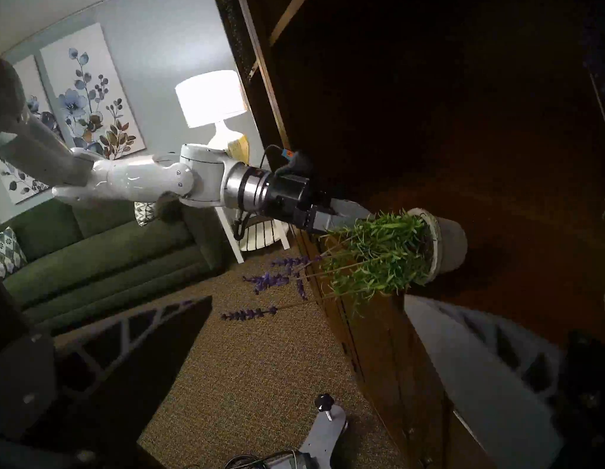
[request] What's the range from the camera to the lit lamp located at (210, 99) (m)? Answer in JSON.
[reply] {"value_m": 1.82}
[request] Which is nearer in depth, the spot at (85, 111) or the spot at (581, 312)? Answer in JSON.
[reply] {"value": "spot at (581, 312)"}
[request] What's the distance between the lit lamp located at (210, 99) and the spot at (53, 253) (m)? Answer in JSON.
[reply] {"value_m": 1.69}
